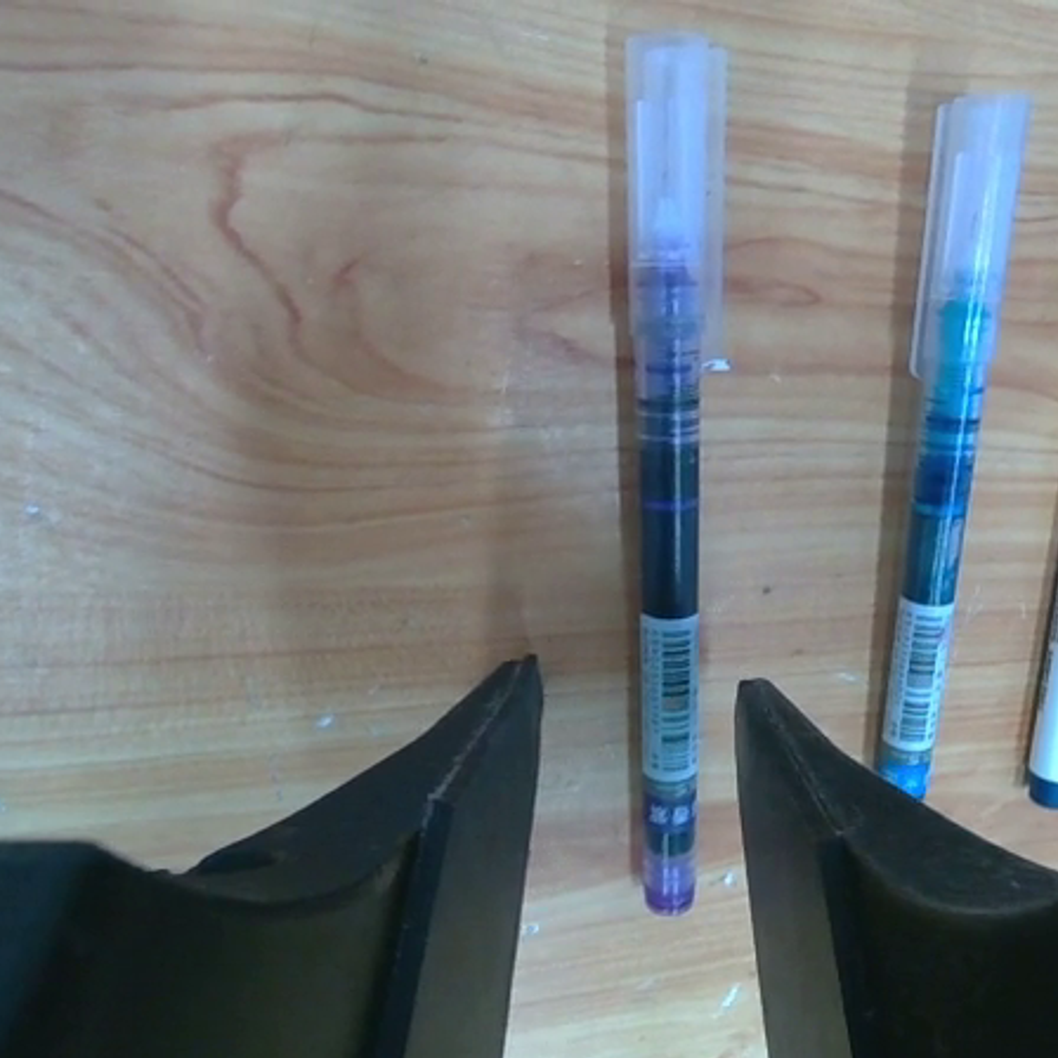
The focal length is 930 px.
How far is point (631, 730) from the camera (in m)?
0.162
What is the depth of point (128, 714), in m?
0.131
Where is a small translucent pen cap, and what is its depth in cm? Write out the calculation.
Location: (983, 131)
Edges: (952, 361), (985, 96)
Apparent size = √((985 - 952)² + (361 - 96)²) = 267 px
Actual size ≈ 4.0 cm
Depth = focal length × actual size / apparent size = 930 × 4.0 / 267 = 13.9 cm
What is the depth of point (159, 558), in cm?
12.7
